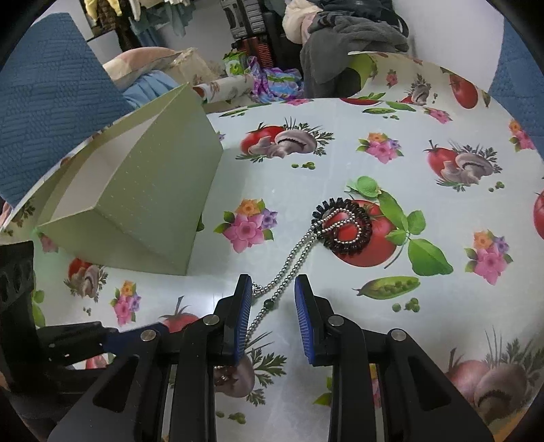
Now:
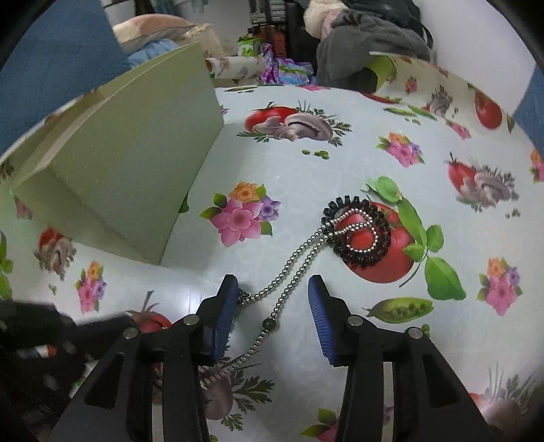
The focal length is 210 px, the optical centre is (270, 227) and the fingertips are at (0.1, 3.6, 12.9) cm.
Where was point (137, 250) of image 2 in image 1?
[168, 265]
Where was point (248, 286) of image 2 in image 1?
[259, 280]
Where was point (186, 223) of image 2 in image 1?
[204, 238]
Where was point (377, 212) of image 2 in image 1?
[359, 208]
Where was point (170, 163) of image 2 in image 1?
[184, 192]
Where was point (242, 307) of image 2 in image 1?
[256, 297]
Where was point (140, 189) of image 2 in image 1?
[165, 217]
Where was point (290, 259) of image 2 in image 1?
[289, 256]
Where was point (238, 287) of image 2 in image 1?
[251, 283]
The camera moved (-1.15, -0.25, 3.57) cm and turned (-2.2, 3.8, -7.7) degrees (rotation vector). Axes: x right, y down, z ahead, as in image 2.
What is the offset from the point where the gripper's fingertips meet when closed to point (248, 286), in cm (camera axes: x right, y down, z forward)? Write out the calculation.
Same point in image 1: (259, 280)
Lens distortion: small
With the camera's turn undone = (259, 280) rotated by (2.2, -3.8, 7.7) degrees = (239, 269)
Disparity in y = 269 - 286 = -17 px
Pixels from centre = 269 - 227 = 42 px
Depth = (focal length · move down - pixels from centre · move ahead) / disparity = (210 · (-0.25) - 42 · 3.57) / (-17) = (-52.5 - 149.94) / (-17) = -202.44 / (-17) = 11.9 cm
Right of the camera ≈ -1.3 cm
Down from the camera ≈ 3.5 cm
Offset = (right, down, depth) - fingertips = (-1.3, 3.5, 11.9) - (0.1, 3.6, 12.9) = (-1.4, -0.1, -1.0) cm
Between the fingers? yes
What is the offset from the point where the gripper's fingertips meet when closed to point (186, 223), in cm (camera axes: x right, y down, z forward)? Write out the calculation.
Same point in image 1: (204, 238)
Lens distortion: small
With the camera's turn undone = (204, 238) rotated by (2.2, -3.8, 7.7) degrees = (188, 220)
Disparity in y = 220 - 223 = -3 px, too small to triangulate
Estimated depth ≈ 15.6 cm
Right of the camera ≈ -6.6 cm
Down from the camera ≈ -0.3 cm
Offset = (right, down, depth) - fingertips = (-6.6, -0.3, 15.6) - (0.1, 3.6, 12.9) = (-6.7, -3.9, 2.7) cm
Between the fingers? no
